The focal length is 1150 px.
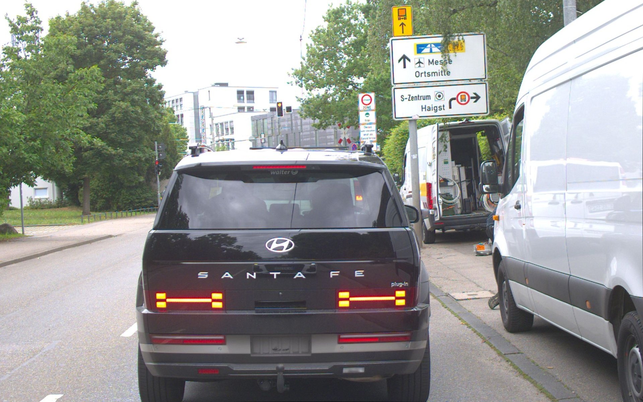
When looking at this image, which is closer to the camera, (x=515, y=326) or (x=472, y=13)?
(x=515, y=326)

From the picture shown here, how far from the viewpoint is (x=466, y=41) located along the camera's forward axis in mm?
23886

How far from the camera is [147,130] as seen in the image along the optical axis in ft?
198

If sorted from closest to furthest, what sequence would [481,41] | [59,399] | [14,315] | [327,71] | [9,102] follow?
[59,399] < [14,315] < [481,41] < [9,102] < [327,71]

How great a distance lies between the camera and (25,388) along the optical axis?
8.47 m

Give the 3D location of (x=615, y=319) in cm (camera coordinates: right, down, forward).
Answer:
(180, 74, 698)

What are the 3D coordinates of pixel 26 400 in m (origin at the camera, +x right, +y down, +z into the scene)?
(-2.03, 1.40, 7.96)

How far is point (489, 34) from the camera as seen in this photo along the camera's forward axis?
78.1ft

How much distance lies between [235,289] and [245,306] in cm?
15

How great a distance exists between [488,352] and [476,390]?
1.85m

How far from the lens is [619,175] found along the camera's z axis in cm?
676

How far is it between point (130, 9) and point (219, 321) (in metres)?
55.4

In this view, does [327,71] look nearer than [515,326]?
No

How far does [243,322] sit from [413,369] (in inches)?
40.8

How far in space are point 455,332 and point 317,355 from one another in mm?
4982

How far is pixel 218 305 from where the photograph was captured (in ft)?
21.9

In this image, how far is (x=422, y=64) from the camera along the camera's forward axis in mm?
24040

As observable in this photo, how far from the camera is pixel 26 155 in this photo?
35.8 meters

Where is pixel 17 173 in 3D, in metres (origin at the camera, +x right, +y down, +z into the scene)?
(-9.27, -0.71, 35.23)

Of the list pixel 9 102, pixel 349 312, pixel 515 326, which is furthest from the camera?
pixel 9 102

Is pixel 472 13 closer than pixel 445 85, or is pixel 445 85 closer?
pixel 445 85

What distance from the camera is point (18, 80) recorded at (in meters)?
33.6

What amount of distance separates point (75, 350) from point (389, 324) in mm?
4518
